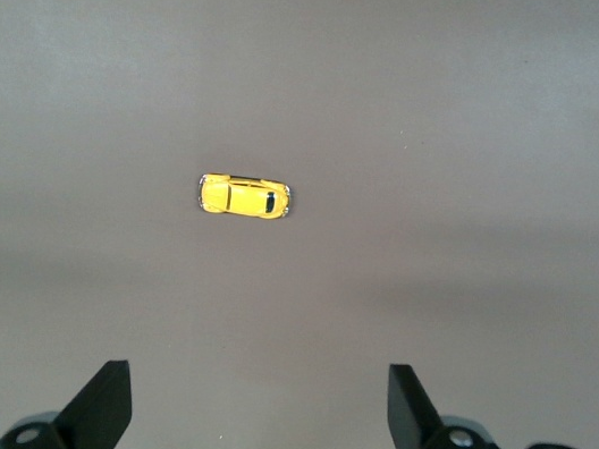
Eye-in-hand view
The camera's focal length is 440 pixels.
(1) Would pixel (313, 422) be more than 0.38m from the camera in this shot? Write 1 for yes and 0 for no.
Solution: 1
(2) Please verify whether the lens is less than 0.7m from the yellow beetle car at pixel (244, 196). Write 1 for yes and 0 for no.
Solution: 1
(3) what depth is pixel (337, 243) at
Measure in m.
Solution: Pixel (337, 243) lies at roughly 0.566m from the camera.
